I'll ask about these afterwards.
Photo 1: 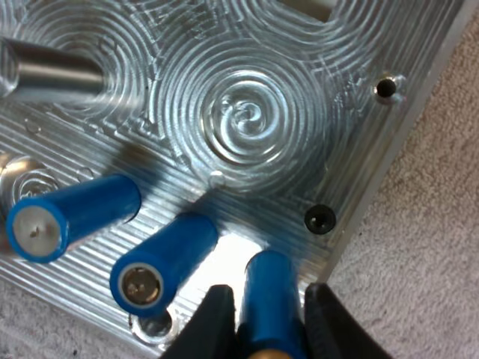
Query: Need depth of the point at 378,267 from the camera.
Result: 21.2 cm.
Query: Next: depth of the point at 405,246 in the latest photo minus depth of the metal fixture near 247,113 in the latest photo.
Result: 5.7 cm.
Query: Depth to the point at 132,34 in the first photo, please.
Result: 15.3 cm.
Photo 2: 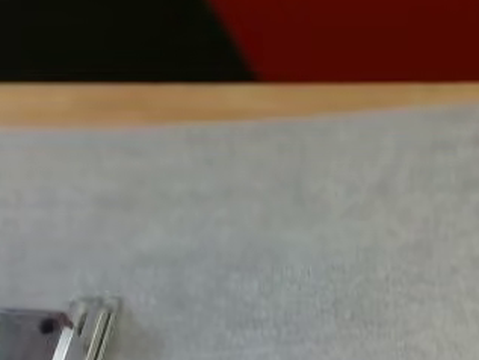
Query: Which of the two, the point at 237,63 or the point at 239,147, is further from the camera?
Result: The point at 237,63.
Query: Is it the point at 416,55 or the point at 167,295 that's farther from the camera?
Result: The point at 416,55.
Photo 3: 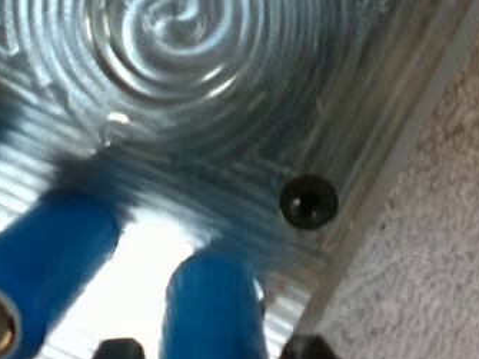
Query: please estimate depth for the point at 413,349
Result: 22.7 cm.
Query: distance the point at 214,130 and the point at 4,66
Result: 4.1 cm.
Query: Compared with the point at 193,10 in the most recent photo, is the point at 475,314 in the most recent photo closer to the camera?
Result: No.
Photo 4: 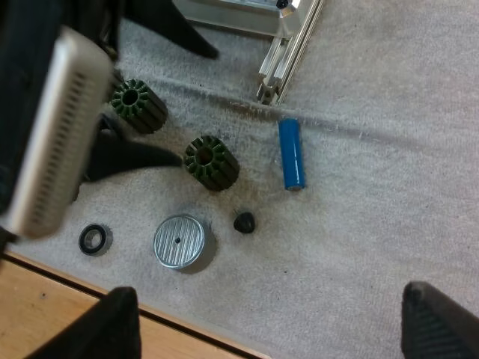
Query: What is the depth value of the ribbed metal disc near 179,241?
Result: 39.4 cm.
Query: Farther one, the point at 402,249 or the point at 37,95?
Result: The point at 402,249.
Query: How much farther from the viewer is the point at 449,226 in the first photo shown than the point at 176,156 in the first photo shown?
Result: 4.6 cm.
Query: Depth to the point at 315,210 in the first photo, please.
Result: 15.4 cm.
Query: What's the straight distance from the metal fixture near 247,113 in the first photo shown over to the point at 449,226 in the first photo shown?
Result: 11.3 cm.
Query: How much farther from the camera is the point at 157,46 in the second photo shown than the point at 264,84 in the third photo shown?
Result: 93.0 cm.
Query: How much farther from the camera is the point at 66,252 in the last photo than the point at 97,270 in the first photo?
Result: 28.3 cm.
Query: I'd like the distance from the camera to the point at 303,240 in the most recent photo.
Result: 39.1 cm.
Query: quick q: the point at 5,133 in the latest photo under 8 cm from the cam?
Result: No.
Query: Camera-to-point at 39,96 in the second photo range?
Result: 73.6 cm.
